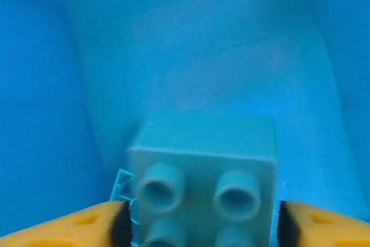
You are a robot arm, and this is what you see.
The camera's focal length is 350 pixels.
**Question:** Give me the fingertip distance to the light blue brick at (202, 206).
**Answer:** 0.5 in

